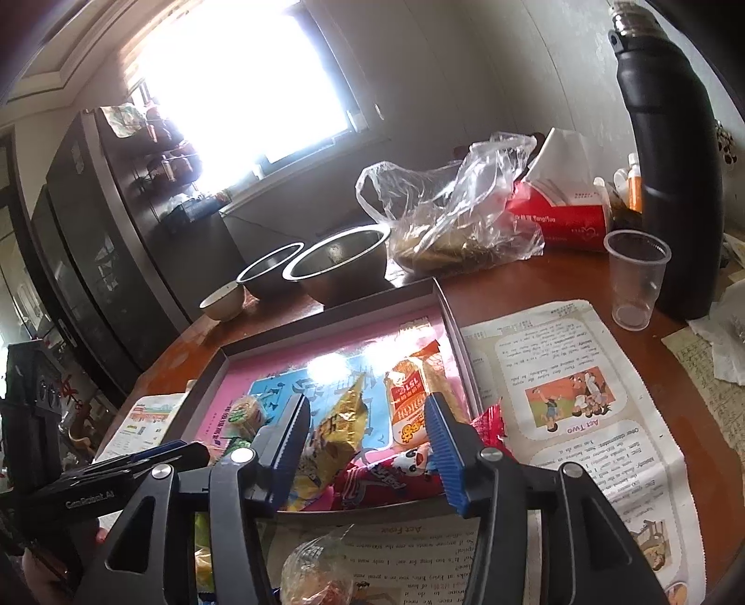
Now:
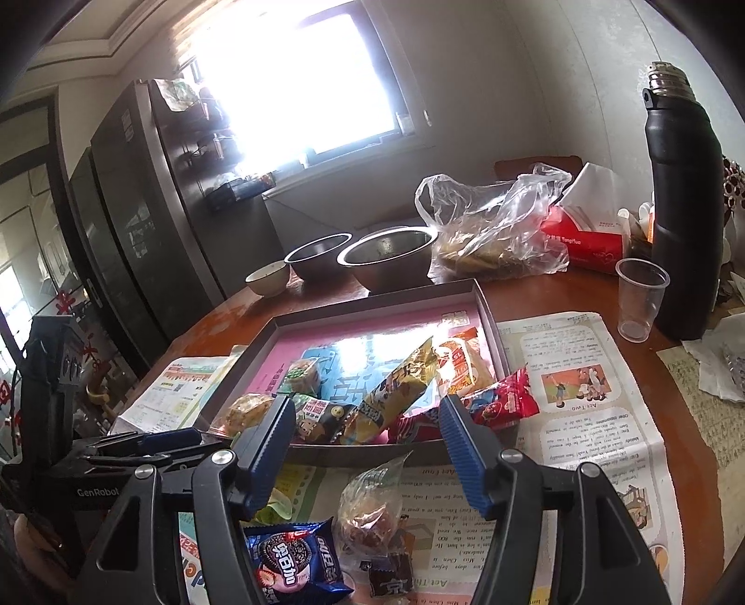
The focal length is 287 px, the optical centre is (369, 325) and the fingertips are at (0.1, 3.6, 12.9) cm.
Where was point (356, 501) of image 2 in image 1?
[293, 582]
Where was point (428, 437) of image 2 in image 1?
[376, 500]
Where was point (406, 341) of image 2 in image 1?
[358, 364]
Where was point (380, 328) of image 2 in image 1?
[333, 348]
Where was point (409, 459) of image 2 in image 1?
[354, 528]
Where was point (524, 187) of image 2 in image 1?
[479, 160]
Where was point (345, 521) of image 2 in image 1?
[285, 602]
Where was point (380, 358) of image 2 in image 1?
[329, 387]
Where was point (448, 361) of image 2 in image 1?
[403, 391]
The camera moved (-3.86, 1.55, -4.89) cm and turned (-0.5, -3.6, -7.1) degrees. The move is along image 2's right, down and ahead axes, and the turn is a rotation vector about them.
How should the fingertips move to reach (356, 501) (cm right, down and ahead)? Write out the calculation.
Match in image 1: (293, 582)
Lens distortion: too large to triangulate
Estimated depth ≈ 14.7 cm
Right of the camera ≈ -0.7 cm
Down from the camera ≈ 10.4 cm
From the fingertips = (right, down, depth) − fingertips = (-0.7, 10.4, 14.7) − (0.1, 3.6, 12.9) = (-0.8, 6.8, 1.8) cm
Is that point where the fingertips would close? no
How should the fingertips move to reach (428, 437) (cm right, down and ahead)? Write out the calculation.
Match in image 1: (376, 500)
Lens distortion: too large to triangulate
Estimated depth ≈ 18.4 cm
Right of the camera ≈ 4.1 cm
Down from the camera ≈ 7.7 cm
From the fingertips = (right, down, depth) − fingertips = (4.1, 7.7, 18.4) − (0.1, 3.6, 12.9) = (4.0, 4.1, 5.5) cm
Is that point where the fingertips would close? no
